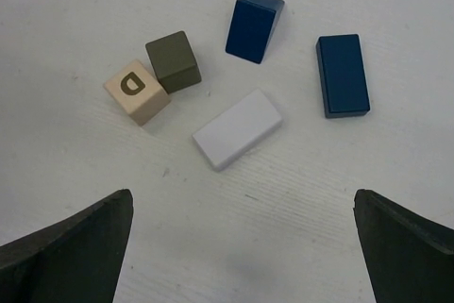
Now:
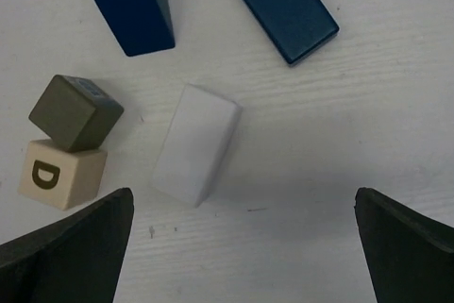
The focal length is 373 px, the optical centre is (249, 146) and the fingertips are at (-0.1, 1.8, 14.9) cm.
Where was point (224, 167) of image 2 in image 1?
[246, 155]
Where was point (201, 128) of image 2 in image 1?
[251, 119]
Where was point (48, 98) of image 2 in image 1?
[166, 41]
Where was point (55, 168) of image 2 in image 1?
[142, 84]
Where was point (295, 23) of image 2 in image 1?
[345, 92]
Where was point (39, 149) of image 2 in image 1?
[138, 67]
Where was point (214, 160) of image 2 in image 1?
[246, 145]
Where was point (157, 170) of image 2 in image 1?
[203, 129]
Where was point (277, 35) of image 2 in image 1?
[331, 92]
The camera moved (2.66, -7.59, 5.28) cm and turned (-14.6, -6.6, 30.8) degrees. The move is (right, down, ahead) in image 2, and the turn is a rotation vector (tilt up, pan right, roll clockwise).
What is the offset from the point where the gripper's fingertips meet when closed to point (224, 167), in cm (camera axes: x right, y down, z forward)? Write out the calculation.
Match in image 1: (246, 155)
Lens distortion: small
Without the rotation = (246, 155) rotated by (14.6, 6.6, -30.8) degrees = (267, 51)
Parallax in y = 51 - 167 = -116 px
Pixels from centre = 51 - 146 = -95 px
Depth = (focal length * move down - pixels from centre * move ahead) / parallax = (373 * (-7.59) - (-95) * 5.28) / (-116) = (-2831.07 - (-501.6)) / (-116) = -2329.47 / (-116) = 20.1 cm
Right of the camera = (x - centre x) * depth / focal length = (224 - 249) * 20.1 / 373 = -1.3 cm
Down from the camera = (y - centre y) * depth / focal length = (167 - 146) * 20.1 / 373 = 1.1 cm
Offset = (right, down, depth) - fingertips = (-1.3, 1.1, 20.1) - (-0.1, 1.8, 14.9) = (-1.2, -0.7, 5.2) cm
Is that point where the fingertips would close? no
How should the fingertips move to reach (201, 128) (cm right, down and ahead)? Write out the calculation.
Match in image 1: (251, 119)
Lens distortion: small
Without the rotation = (251, 119) rotated by (14.6, 6.6, -30.8) degrees = (252, 15)
Parallax in y = 15 - 128 = -113 px
Pixels from centre = 15 - 146 = -131 px
Depth = (focal length * move down - pixels from centre * move ahead) / parallax = (373 * (-7.59) - (-131) * 5.28) / (-113) = (-2831.07 - (-691.68)) / (-113) = -2139.39 / (-113) = 18.9 cm
Right of the camera = (x - centre x) * depth / focal length = (201 - 249) * 18.9 / 373 = -2.4 cm
Down from the camera = (y - centre y) * depth / focal length = (128 - 146) * 18.9 / 373 = -0.9 cm
Offset = (right, down, depth) - fingertips = (-2.4, -0.9, 18.9) - (-0.1, 1.8, 14.9) = (-2.3, -2.7, 4.0) cm
Is that point where the fingertips would close? no
